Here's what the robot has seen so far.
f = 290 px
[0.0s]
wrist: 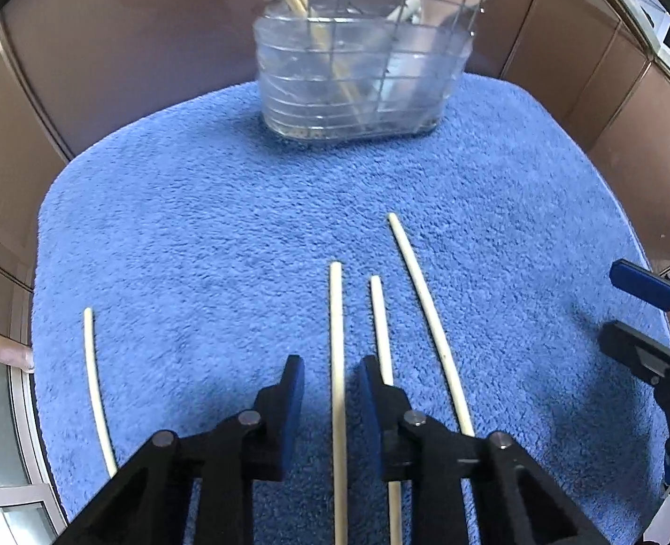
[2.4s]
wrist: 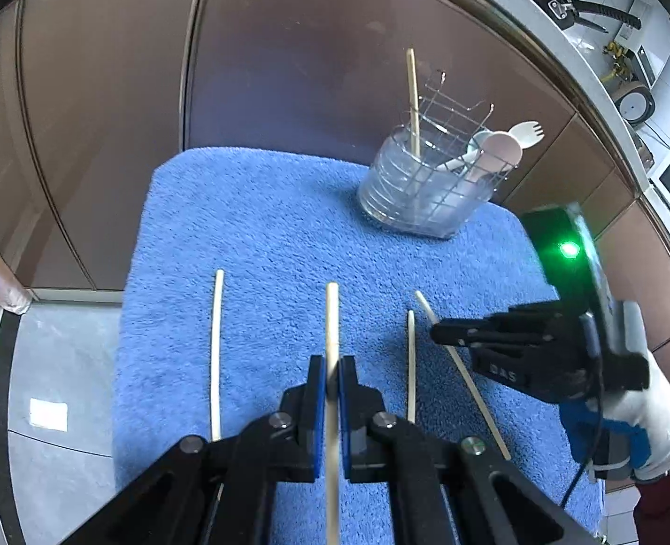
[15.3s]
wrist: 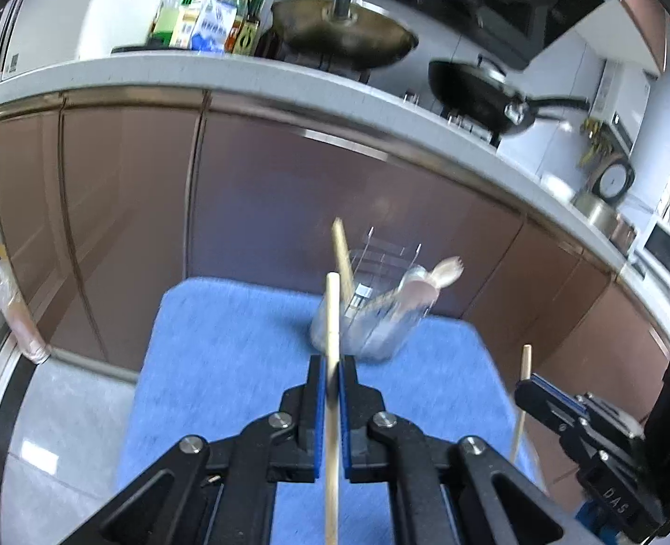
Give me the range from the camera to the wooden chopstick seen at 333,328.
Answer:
Approx. 134 mm.
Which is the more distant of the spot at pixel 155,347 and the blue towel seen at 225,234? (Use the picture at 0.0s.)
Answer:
The blue towel seen at 225,234.
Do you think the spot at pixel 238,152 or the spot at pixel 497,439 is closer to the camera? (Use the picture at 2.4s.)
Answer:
The spot at pixel 497,439.
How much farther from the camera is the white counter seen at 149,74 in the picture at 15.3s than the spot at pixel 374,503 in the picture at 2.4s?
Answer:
89 mm.
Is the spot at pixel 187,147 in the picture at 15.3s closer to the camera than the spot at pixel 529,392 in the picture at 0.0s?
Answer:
No.
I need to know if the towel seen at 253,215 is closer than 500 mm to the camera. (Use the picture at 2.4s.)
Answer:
Yes.
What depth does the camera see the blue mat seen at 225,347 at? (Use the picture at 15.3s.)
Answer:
Approx. 358 mm.
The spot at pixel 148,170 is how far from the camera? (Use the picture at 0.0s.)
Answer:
Approx. 174 mm.
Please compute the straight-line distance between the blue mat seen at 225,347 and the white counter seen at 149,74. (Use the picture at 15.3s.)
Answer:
Approx. 381 mm.
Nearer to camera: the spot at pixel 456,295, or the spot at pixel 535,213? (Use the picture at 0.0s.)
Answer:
The spot at pixel 456,295.
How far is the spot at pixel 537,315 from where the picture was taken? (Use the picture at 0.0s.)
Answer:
Approx. 146 mm.
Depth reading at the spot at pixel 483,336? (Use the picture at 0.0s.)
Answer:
Approx. 139 mm.
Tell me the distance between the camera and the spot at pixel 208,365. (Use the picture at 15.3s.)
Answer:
Approx. 328 mm.
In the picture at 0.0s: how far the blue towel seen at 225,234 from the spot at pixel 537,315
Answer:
Approx. 195 mm.
